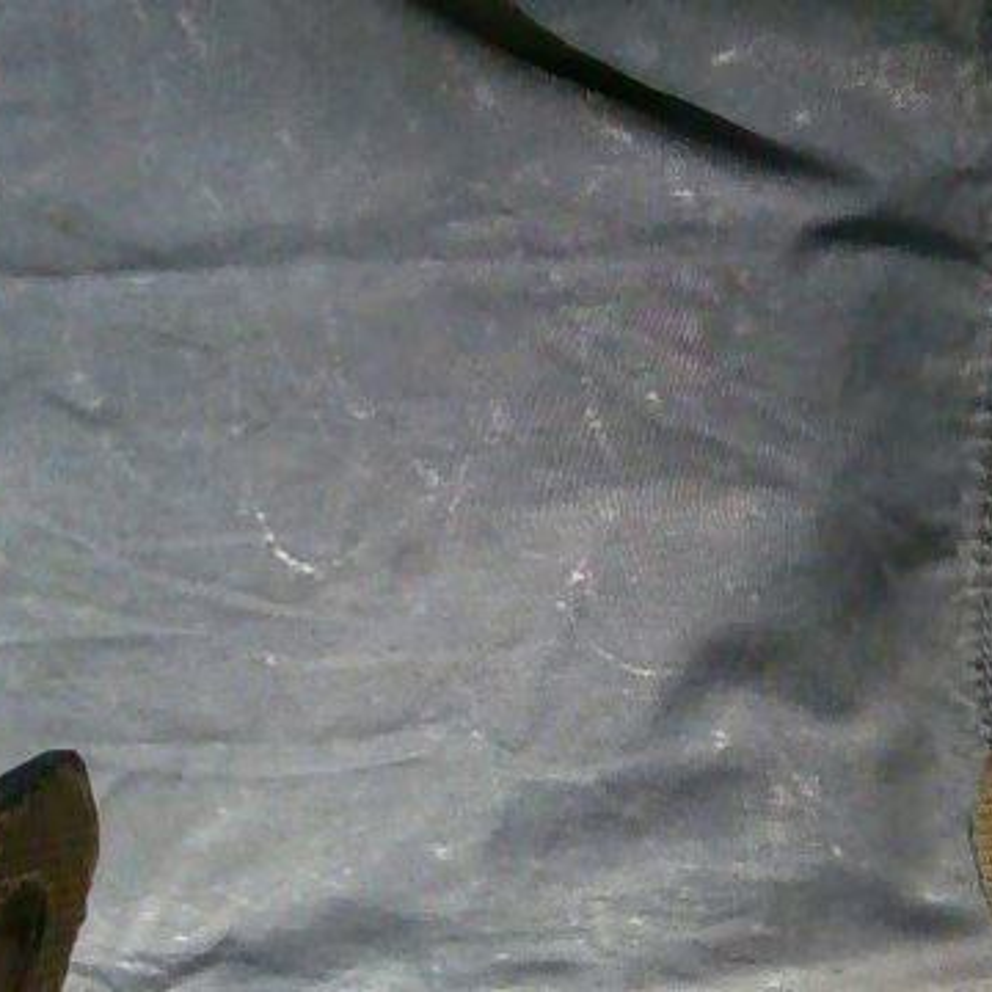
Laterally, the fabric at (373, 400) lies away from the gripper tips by 2.9 centimetres to the left.
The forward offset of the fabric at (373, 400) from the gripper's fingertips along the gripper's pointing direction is 8.8 centimetres.
